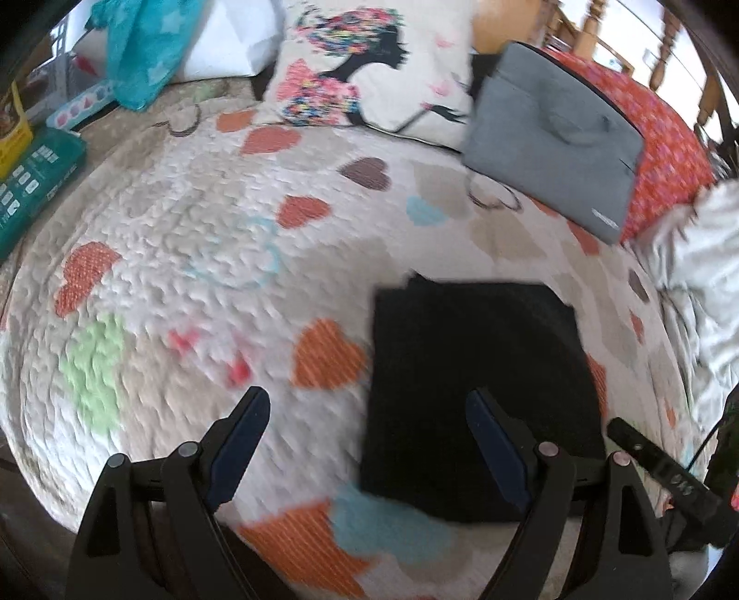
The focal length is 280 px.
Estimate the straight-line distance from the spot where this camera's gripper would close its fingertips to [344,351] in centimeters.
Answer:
8.0

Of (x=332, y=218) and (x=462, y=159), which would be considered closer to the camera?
(x=332, y=218)

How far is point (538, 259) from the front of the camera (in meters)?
0.316

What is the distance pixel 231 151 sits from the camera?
0.324m

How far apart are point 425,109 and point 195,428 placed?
1.621ft

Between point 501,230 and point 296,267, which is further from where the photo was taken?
point 501,230

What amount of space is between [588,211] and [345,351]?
521 mm

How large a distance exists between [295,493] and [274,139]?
43.6 cm

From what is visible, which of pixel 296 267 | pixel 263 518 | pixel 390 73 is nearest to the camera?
pixel 263 518

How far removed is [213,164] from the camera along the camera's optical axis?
302 mm

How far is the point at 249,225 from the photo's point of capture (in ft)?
0.860

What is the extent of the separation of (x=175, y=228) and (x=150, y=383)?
16.5cm

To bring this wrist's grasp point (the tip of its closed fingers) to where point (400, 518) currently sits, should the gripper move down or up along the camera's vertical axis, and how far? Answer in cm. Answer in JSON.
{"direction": "down", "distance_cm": 10.1}

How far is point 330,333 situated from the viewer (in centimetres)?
21.6

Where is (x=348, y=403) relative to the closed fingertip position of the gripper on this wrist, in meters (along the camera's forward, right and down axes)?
(0.055, -0.013, 0.028)

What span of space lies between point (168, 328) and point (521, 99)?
57.2 cm

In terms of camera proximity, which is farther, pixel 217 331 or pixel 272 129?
pixel 272 129

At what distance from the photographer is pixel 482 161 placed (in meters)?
0.397

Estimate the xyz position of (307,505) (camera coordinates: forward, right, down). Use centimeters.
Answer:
(14.6, -3.8, 12.2)

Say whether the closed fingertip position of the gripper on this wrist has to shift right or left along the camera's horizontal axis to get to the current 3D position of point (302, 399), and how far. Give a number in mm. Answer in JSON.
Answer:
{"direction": "left", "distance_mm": 43}

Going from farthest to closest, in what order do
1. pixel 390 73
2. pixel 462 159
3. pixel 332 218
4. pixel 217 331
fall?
pixel 462 159, pixel 390 73, pixel 332 218, pixel 217 331

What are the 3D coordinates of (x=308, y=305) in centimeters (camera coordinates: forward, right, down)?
(22.6, -4.8, -0.5)

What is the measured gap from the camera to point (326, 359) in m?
0.201

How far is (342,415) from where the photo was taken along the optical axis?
0.180 metres

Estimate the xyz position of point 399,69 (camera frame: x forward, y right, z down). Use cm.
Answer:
(32.2, 4.9, -37.7)

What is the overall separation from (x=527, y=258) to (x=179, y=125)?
0.557 metres

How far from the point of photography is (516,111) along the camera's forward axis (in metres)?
0.340
